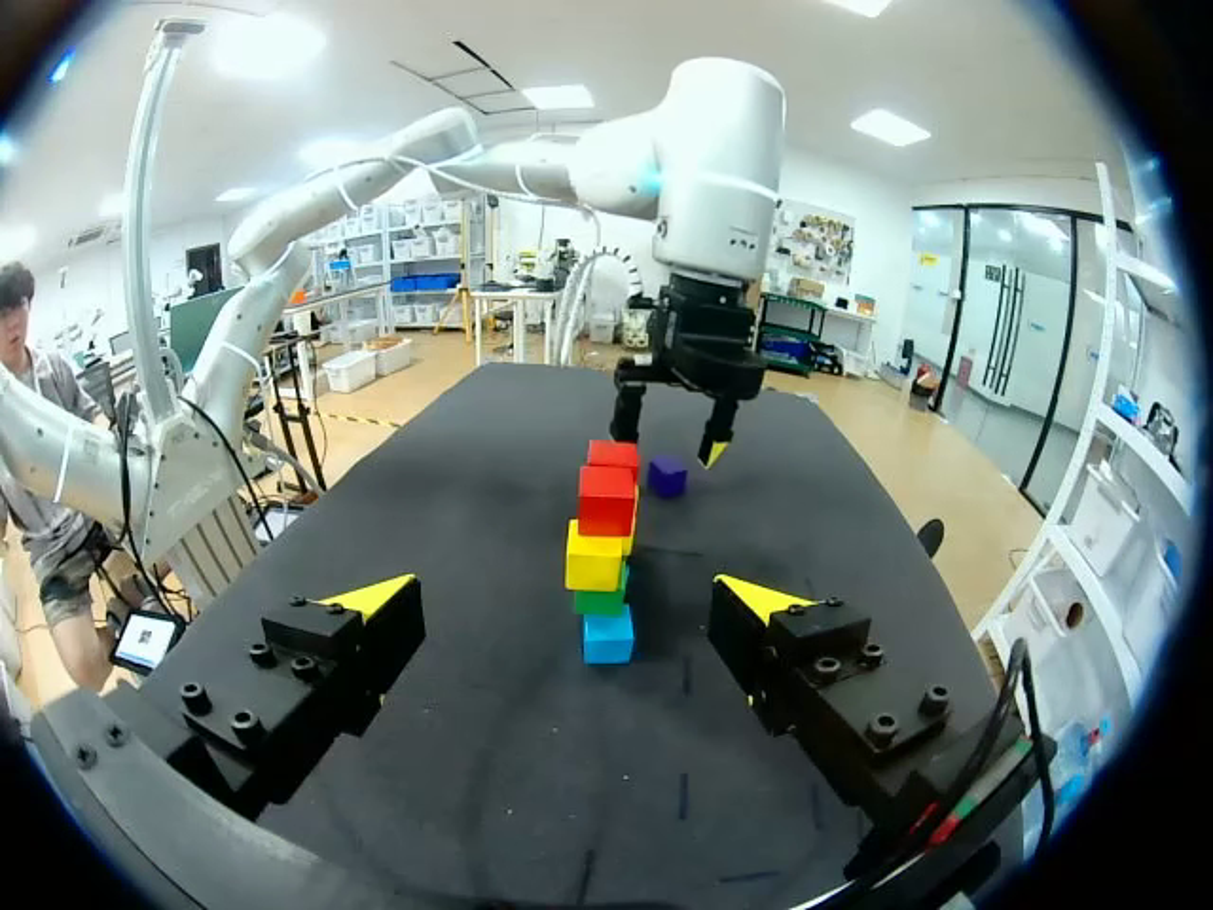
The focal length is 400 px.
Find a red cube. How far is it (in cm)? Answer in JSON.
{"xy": [609, 488], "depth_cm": 21.6}
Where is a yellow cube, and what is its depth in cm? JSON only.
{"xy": [592, 558], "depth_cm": 21.1}
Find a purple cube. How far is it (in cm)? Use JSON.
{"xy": [668, 473], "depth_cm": 40.1}
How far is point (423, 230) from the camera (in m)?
4.006
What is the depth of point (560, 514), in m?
0.380
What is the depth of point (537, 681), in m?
0.221
